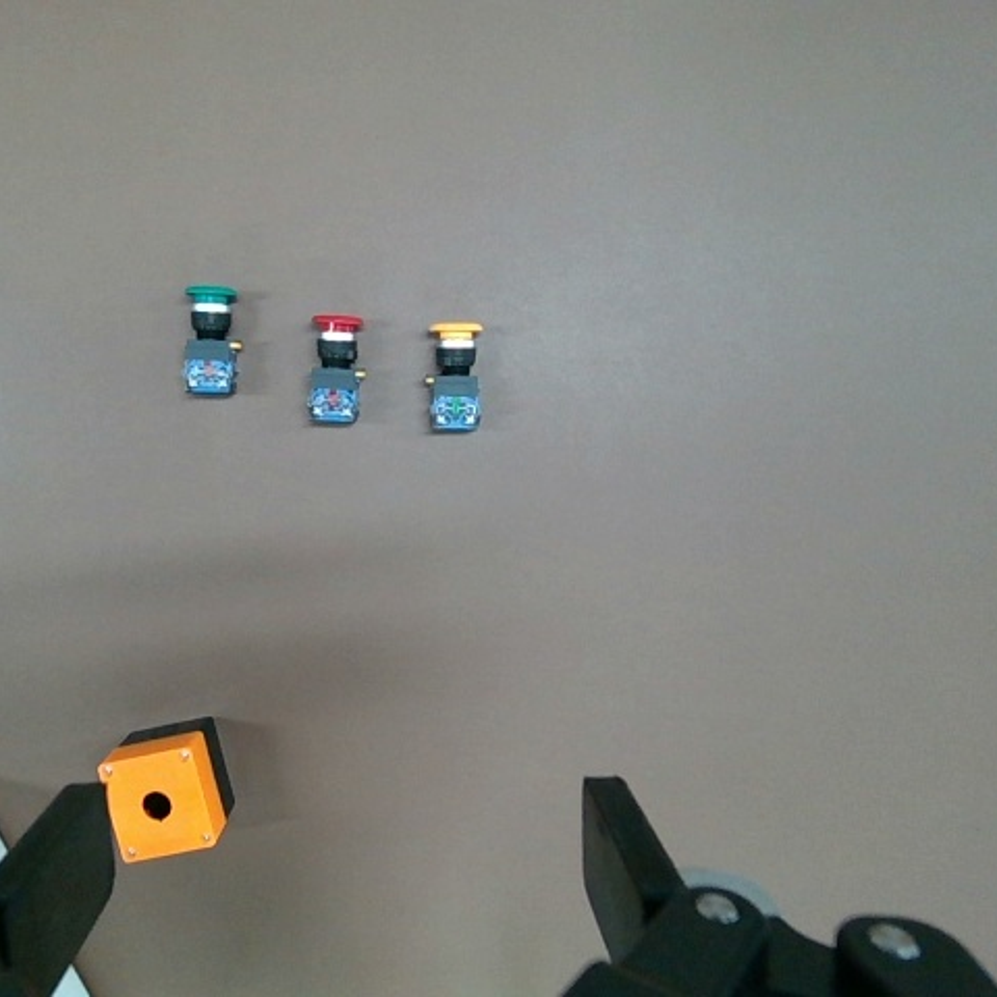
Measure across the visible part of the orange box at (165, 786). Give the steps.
Real span ≈ 9.6 cm
Edges: (152, 730), (182, 853)
Span in pixels = √((182 - 152)² + (853 - 730)²) = 127 px
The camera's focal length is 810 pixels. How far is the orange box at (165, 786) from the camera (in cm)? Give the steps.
Depth = focal length · real span / span in pixels = 810 · 9.6 / 127 = 61.2 cm
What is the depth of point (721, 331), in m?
0.60
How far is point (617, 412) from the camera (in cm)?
60.9
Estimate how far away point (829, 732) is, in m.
0.63
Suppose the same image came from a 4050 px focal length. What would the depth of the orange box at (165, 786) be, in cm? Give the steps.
Depth = focal length · real span / span in pixels = 4050 · 9.6 / 127 = 306.1 cm
